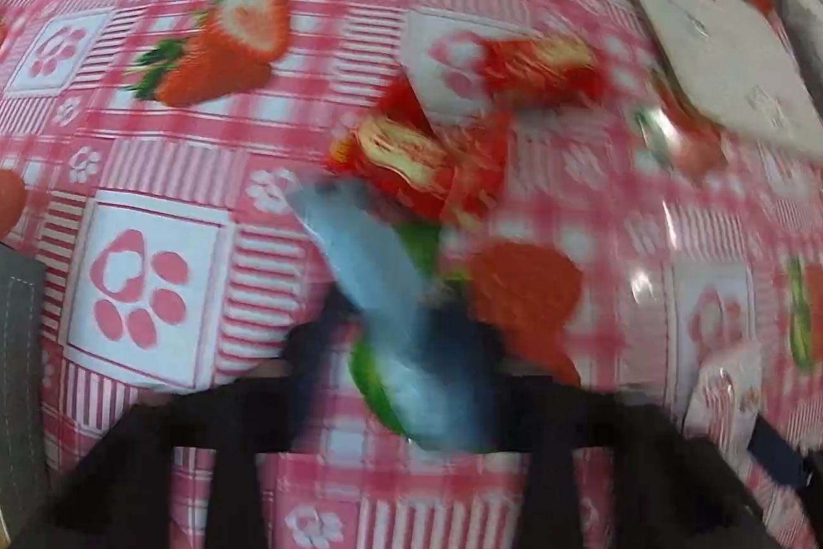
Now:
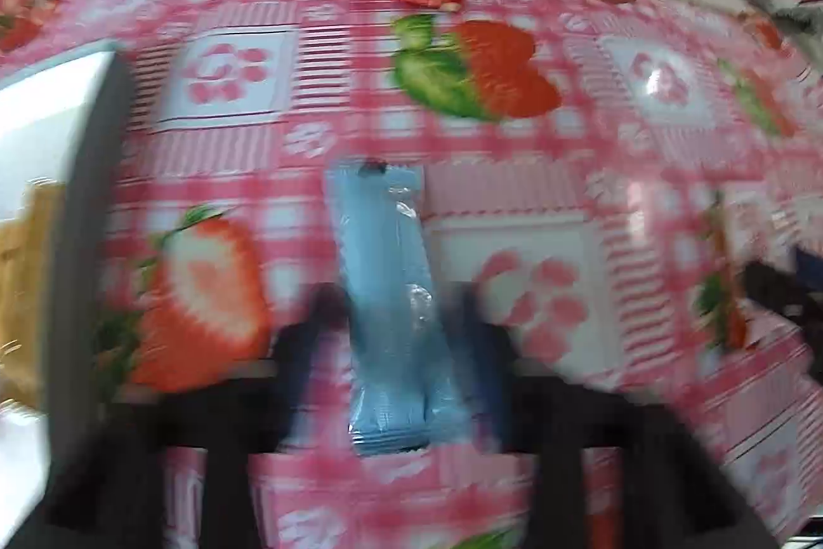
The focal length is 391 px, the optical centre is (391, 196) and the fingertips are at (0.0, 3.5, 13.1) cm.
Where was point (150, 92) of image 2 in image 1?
[59, 283]
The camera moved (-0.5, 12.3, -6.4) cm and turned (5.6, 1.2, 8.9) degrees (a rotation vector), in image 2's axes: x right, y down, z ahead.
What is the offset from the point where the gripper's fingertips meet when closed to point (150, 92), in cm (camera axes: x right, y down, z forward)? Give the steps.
Same point in image 1: (59, 283)
Lens distortion: too large to triangulate
Depth by eye ≈ 17.2 cm
Right of the camera ≈ -12.6 cm
Down from the camera ≈ -5.4 cm
Offset = (right, down, depth) − fingertips = (-12.6, -5.4, 17.2) − (0.0, 3.5, 13.1) = (-12.6, -8.9, 4.1) cm
Would closing now pinch that exact spot? no
